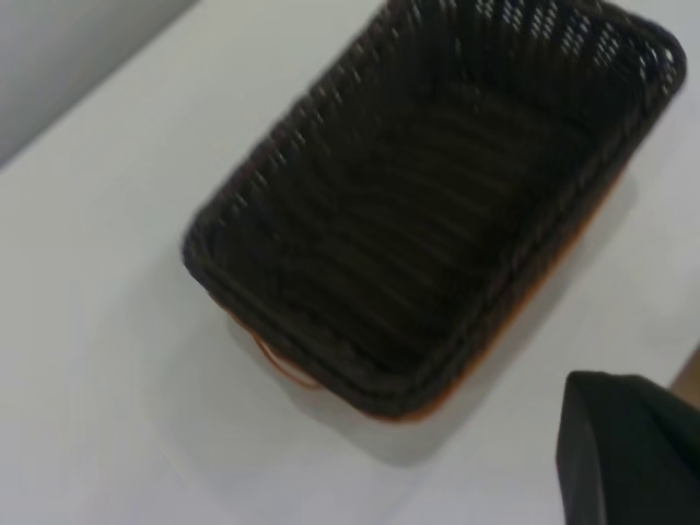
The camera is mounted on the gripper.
camera range to the point at (432,422): 52 centimetres
direct distance the point at (393,167)–the point at (278,430): 24 centimetres
the point at (684,196) depth value: 54 centimetres
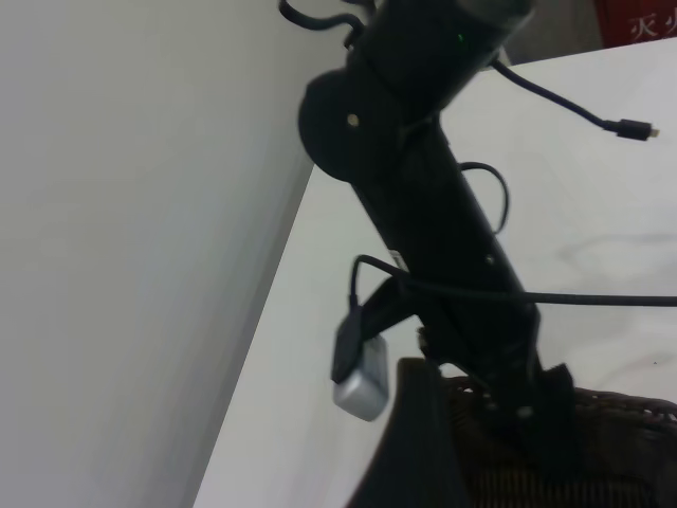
camera range to the point at (221,436): 77 centimetres
direct distance the point at (469,286)–the point at (163,385): 52 centimetres
the point at (215,442) depth value: 85 centimetres
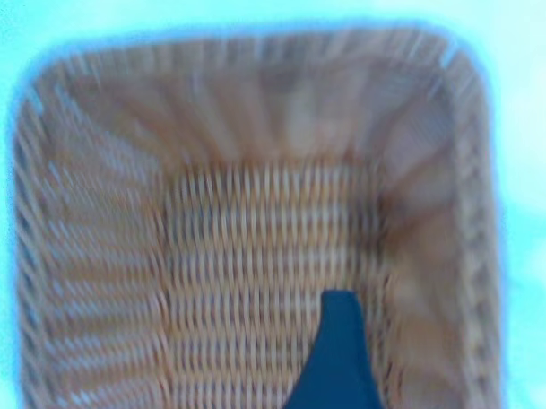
camera range to the point at (523,203): 35 centimetres
direct distance the point at (523,203)–the point at (212,18): 24 centimetres
the point at (312,13) depth value: 37 centimetres
